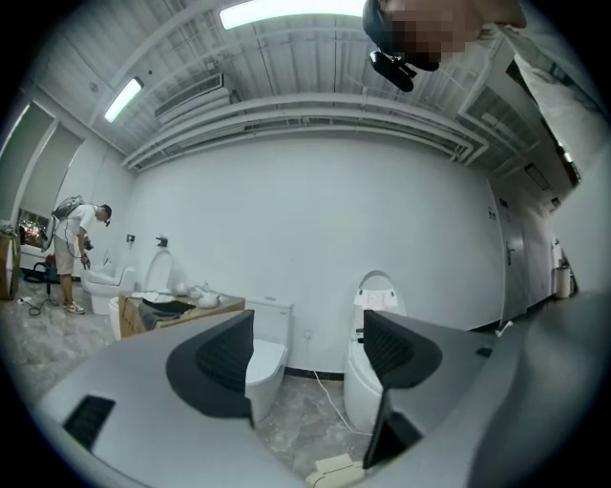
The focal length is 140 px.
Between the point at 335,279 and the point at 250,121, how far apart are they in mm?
1993

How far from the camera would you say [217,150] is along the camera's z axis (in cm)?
158.7

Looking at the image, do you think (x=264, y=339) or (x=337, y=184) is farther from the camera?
(x=337, y=184)

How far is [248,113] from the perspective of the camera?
1231 mm

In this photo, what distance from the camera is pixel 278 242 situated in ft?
4.066

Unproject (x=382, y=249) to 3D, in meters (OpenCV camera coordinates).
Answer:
(0.647, 0.057, 1.154)

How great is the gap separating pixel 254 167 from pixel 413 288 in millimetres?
2002

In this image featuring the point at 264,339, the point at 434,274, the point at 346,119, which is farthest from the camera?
the point at 346,119

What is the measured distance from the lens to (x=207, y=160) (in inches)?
61.61

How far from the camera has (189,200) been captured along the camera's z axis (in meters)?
1.456

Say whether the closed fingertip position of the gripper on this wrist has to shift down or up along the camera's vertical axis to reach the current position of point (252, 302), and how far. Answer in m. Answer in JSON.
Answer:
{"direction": "down", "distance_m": 0.375}

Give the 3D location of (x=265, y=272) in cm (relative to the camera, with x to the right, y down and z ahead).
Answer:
(-35.3, 25.4, 119.7)

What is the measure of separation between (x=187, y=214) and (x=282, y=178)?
3.990 feet

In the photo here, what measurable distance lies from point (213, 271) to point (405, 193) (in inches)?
80.51

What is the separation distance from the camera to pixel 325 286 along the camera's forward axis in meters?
1.131

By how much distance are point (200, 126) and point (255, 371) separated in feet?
8.399

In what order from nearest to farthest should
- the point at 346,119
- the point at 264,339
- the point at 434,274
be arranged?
the point at 264,339, the point at 434,274, the point at 346,119

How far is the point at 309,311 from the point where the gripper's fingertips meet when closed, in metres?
1.112

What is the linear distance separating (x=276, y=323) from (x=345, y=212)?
1.055 meters

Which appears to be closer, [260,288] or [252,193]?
[260,288]

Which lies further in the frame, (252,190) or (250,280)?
(252,190)

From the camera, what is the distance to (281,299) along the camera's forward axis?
103.6 centimetres

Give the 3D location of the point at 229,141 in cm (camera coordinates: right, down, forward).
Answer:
(-101.7, -133.6, 153.0)

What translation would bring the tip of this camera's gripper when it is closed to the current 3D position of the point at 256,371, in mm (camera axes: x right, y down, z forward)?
(-262, 594, 446)

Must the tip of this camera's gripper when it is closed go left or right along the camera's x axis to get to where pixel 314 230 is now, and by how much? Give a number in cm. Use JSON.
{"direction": "right", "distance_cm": 5.7}

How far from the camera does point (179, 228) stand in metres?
1.394

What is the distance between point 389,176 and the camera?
4.224 feet
